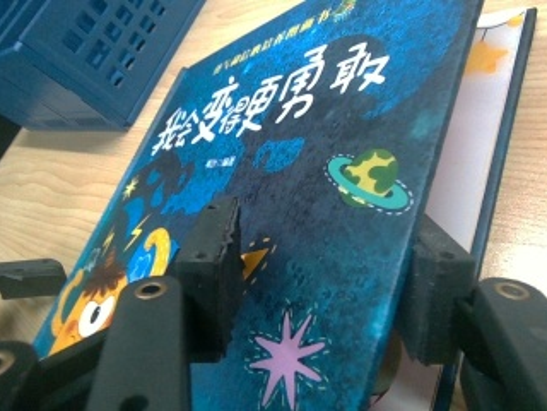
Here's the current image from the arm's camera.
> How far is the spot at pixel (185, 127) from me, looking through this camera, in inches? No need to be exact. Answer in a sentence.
The range from the camera to the spot at pixel (185, 127) is 9 in.
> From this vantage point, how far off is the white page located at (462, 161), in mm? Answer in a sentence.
The depth of the white page located at (462, 161) is 126 mm.
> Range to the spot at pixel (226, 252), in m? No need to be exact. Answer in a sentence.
In this image, the depth of the spot at pixel (226, 252) is roughly 0.08 m.
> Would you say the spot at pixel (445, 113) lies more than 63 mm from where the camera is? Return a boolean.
true
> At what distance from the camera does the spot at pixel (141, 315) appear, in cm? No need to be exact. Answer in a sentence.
Measured from the camera, the spot at pixel (141, 315) is 6 cm away.
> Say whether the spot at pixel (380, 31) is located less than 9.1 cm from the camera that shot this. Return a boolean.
false
